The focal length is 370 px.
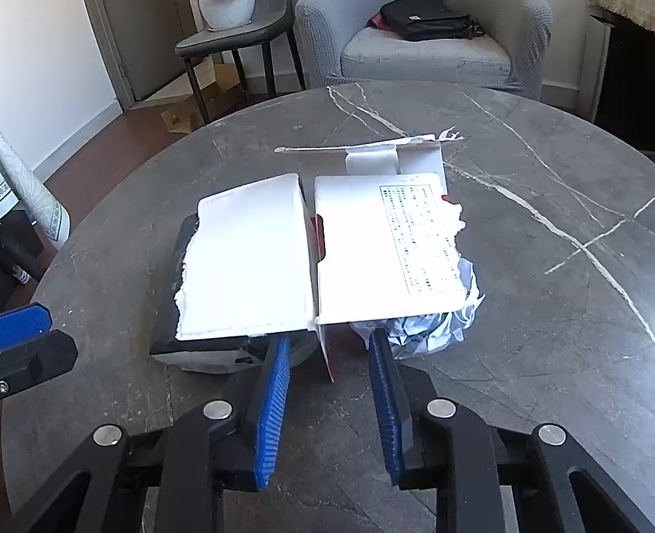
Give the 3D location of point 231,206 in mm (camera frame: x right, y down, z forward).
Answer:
(-41, -25, 153)

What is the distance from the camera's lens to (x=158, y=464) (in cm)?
6.5

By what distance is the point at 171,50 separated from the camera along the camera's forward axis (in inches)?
84.81

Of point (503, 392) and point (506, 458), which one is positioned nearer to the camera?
point (506, 458)

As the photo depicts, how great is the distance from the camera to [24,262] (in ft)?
1.999

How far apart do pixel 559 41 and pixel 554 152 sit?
145.4 cm

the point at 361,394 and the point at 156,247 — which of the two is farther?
the point at 156,247

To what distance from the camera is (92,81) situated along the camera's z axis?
170.2 cm

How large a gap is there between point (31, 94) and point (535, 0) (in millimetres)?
2251

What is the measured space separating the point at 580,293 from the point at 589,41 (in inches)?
59.05

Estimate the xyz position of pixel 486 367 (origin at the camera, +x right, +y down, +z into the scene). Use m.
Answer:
(0.064, 0.041, 0.136)

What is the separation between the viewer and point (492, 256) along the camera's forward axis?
6.83 inches

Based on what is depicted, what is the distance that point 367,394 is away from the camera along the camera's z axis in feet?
0.450

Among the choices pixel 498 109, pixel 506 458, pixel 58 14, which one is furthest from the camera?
pixel 58 14

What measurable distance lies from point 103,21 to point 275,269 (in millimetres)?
2459

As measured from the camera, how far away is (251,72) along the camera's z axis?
5.276 feet

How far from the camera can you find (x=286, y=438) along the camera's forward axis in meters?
0.129

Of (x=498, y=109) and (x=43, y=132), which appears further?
(x=43, y=132)

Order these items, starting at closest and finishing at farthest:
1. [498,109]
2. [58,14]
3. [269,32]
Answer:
[498,109] < [269,32] < [58,14]

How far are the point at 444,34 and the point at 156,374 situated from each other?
115.8 cm

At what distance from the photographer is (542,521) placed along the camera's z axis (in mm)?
48

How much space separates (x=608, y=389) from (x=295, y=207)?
0.152m

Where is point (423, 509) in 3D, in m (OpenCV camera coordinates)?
(0.032, 0.083, 0.104)
